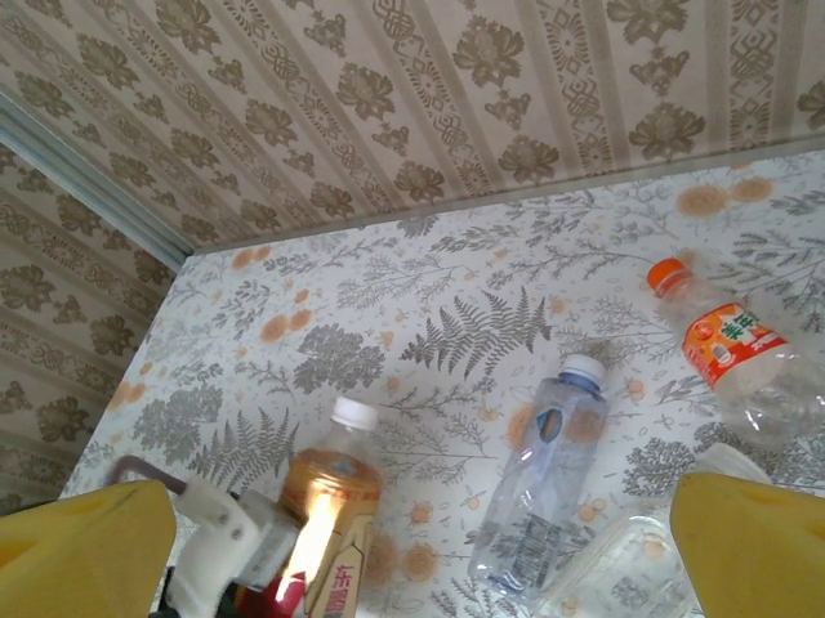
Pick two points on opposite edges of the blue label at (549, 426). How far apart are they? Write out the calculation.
True size ≈ 2.5 cm
Edge pixels: (549, 408), (549, 442)
Apparent size = 442 - 408 = 34 px
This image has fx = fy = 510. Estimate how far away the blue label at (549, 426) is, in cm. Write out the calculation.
Depth = focal length × true size / apparent size = 510 × 2.5 / 34 = 37.5 cm
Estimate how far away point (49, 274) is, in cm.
72.5
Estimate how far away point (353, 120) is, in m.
0.578
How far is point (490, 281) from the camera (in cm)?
53.0
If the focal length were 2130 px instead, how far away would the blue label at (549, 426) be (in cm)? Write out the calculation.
Depth = focal length × true size / apparent size = 2130 × 2.5 / 34 = 156.6 cm
